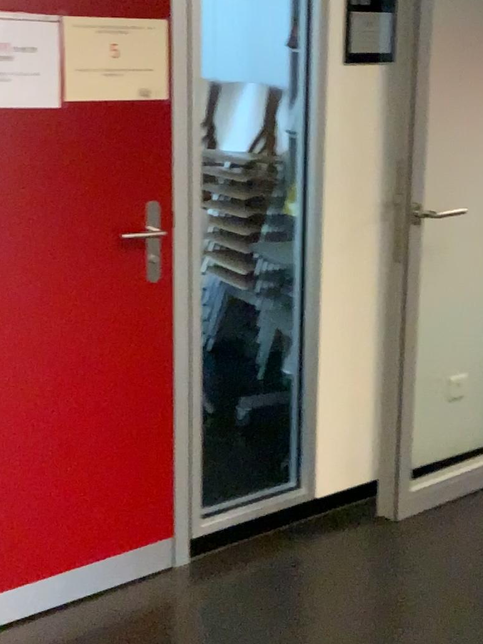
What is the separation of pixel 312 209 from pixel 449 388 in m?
0.92

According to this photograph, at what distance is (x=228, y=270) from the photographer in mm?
4437

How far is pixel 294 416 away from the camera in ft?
10.8

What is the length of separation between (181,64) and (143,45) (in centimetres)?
12

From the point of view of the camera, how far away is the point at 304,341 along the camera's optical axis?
10.3 feet

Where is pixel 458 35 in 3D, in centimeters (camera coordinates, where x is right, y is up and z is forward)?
(71, 93, 318)

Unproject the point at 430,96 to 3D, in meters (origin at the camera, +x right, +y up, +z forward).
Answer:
(0.61, 0.73, 3.16)

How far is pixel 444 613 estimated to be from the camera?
9.35 feet

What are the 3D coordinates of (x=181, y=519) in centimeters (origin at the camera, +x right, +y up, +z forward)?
(-18, -59, 306)

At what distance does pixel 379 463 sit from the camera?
11.1ft

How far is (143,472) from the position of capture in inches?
116

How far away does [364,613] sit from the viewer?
285 cm

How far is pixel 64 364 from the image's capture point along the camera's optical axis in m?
2.72

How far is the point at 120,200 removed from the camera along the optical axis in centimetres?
268
